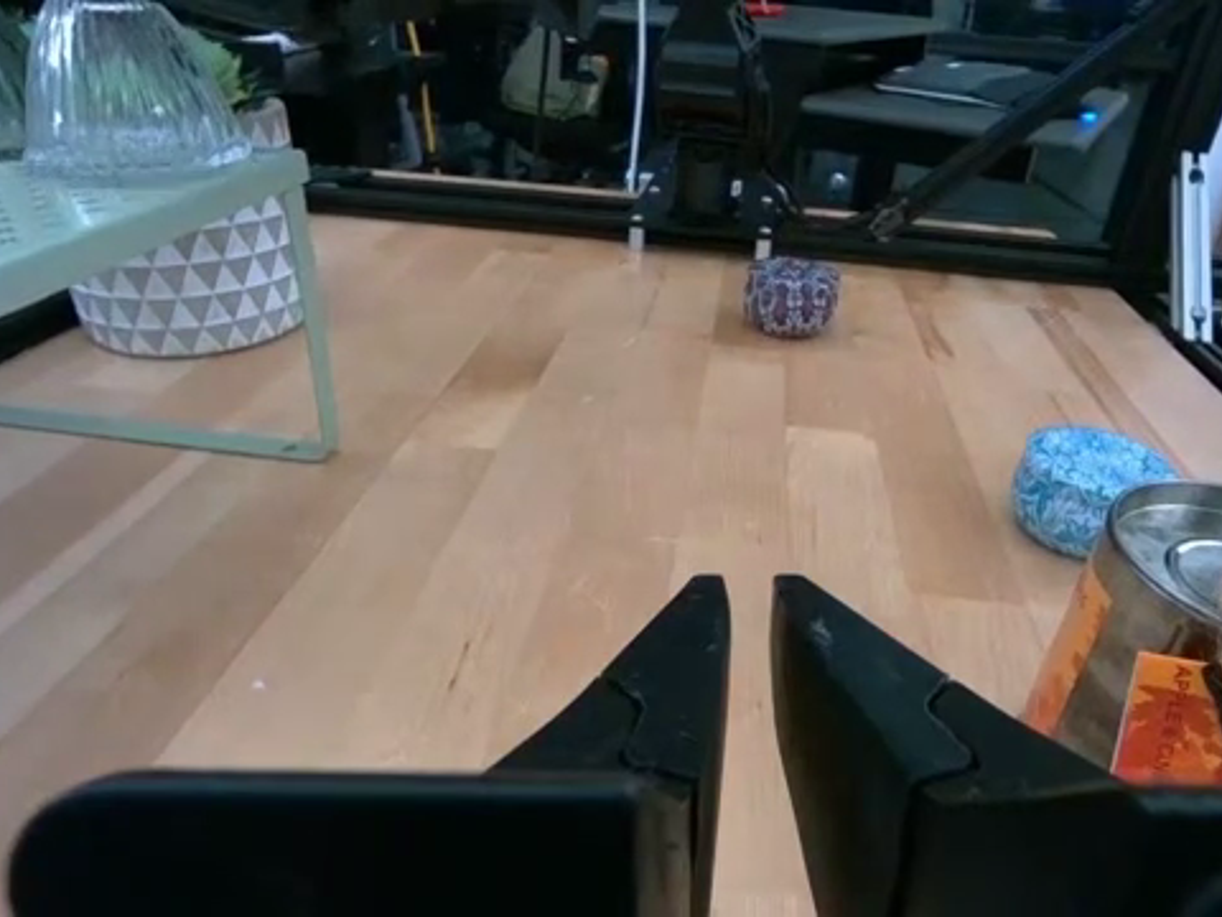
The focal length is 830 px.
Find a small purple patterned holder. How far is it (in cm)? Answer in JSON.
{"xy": [793, 291], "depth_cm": 52.5}
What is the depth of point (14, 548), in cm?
32.7
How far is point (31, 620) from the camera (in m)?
0.293
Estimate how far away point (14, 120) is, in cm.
29.3
